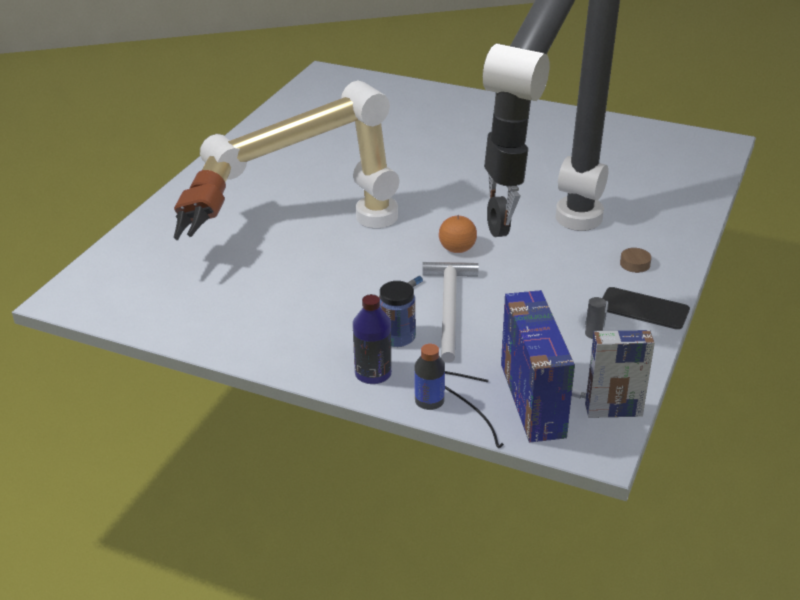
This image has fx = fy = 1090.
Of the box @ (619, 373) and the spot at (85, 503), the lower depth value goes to the box @ (619, 373).
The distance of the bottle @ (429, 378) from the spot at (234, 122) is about 8.9 feet.
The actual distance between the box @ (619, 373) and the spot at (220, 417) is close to 4.6 feet.
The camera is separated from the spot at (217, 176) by 7.0 feet.
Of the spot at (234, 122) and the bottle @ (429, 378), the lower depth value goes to the bottle @ (429, 378).
